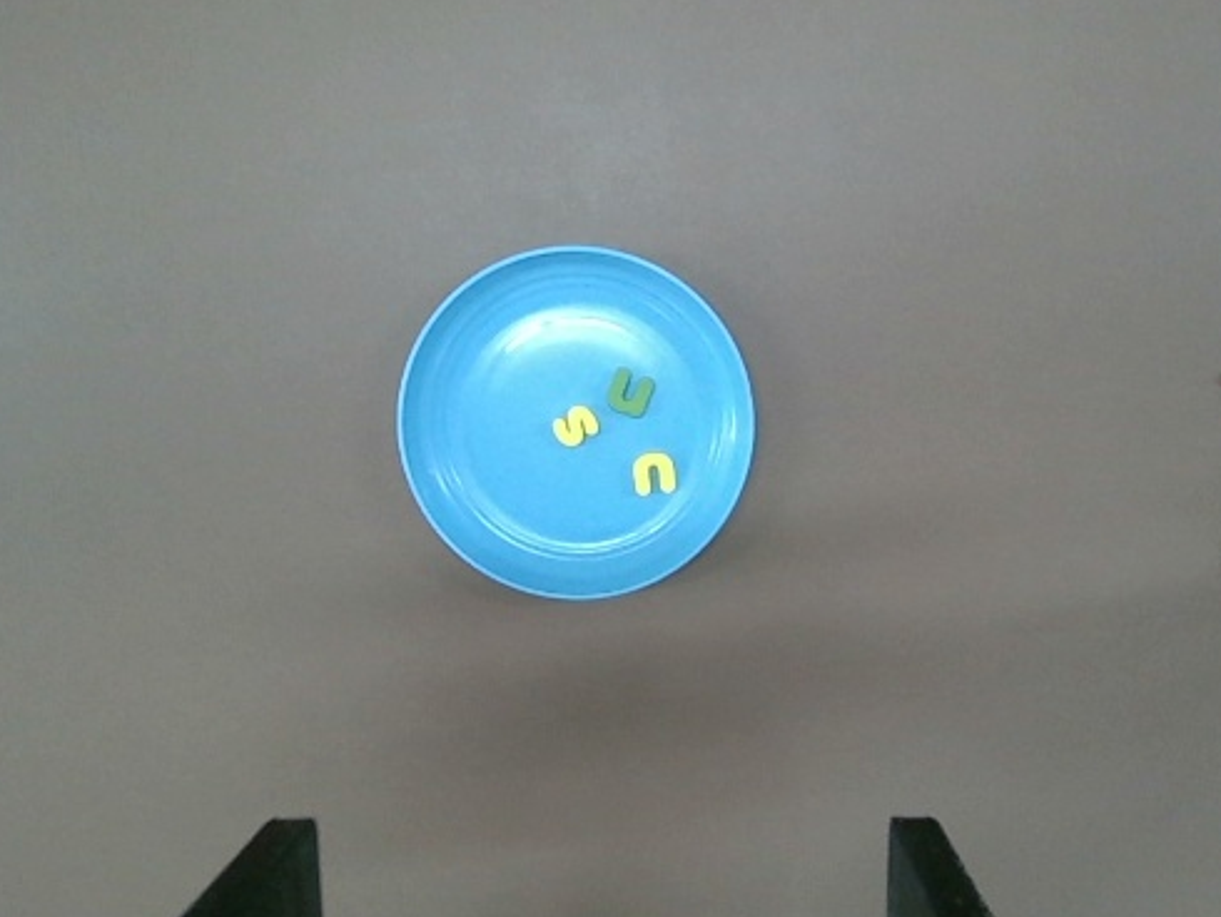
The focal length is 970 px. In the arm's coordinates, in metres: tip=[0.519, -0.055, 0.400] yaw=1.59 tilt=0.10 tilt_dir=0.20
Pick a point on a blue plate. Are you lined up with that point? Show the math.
Blue plate: pixel (574, 414)
Spot straight below the gripper: (637, 456)
Offset right in the image ≈ -0.036 m
Offset up in the image ≈ 0.025 m
Image right, in the arm's axes = (cos(yaw), sin(yaw)) = (cos(1.59), sin(1.59)) = (-0.019, 1.000)
Image up, in the arm's axes = (-sin(yaw), cos(yaw)) = (-1.000, -0.019)
Move = offset right × image right + offset up × image up = -0.036 × (-0.019, 1.000) + 0.025 × (-1.000, -0.019) = (-0.024, -0.036) m
Target = tip + move = (0.519, -0.055) + (-0.024, -0.036) = (0.495, -0.091) m
Length of the move = √((-0.024)² + (-0.036)²) = 0.043 m
Lined up (within 0.02 m)? 0.043 ≥ 0.02, so no
